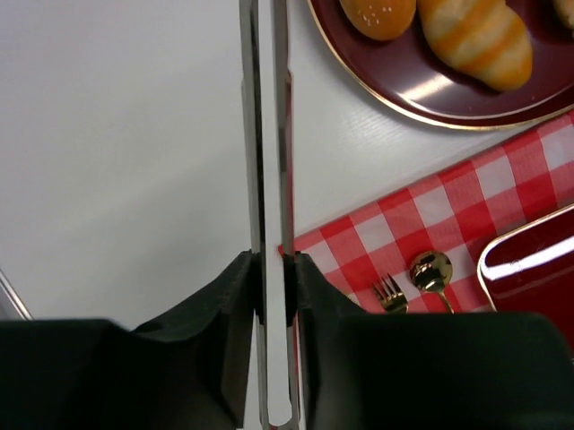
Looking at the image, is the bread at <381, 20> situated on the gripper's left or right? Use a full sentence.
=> The side of the gripper that the bread at <381, 20> is on is the right.
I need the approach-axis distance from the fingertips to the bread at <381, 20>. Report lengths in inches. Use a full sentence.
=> Counting only the direction the gripper points, the bread at <381, 20> is ahead of the jaw tips by 7.9 inches.
